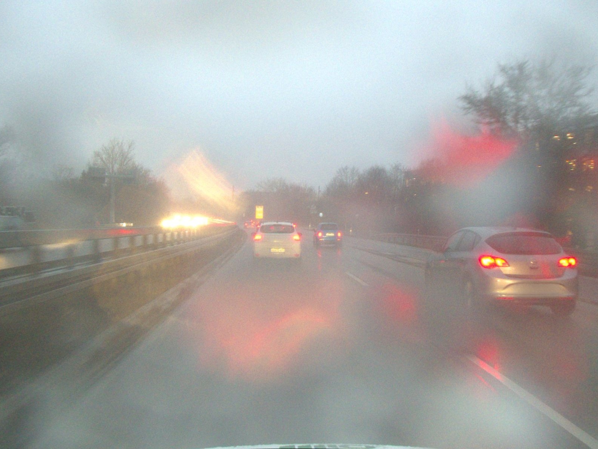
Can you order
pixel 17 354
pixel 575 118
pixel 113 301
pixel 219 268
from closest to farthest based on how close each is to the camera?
1. pixel 17 354
2. pixel 113 301
3. pixel 219 268
4. pixel 575 118

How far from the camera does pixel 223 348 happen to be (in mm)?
7693

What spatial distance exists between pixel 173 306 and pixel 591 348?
692 cm

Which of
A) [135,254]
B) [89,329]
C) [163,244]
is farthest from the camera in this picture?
[163,244]

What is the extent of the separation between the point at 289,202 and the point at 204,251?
8.80 m

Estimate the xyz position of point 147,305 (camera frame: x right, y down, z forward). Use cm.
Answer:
(-264, 135, 1053)

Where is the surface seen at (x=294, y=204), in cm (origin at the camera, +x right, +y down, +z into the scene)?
(-15, -64, 2027)

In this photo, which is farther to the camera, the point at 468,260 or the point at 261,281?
the point at 261,281

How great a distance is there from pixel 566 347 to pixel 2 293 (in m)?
7.51

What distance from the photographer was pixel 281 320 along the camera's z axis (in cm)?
2004

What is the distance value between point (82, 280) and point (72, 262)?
2.41 feet

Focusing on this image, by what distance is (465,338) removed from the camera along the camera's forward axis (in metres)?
8.80

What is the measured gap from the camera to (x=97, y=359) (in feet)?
22.5

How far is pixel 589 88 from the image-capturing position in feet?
92.7

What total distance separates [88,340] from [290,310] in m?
12.9

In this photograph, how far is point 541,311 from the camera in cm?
900

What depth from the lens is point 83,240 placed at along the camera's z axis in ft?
29.2

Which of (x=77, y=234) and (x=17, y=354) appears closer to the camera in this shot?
(x=17, y=354)

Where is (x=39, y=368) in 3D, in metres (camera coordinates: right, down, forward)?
(-2.64, 1.39, 6.13)

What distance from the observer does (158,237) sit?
1602 centimetres

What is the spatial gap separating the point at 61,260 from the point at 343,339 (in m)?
4.61

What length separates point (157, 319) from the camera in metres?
9.47
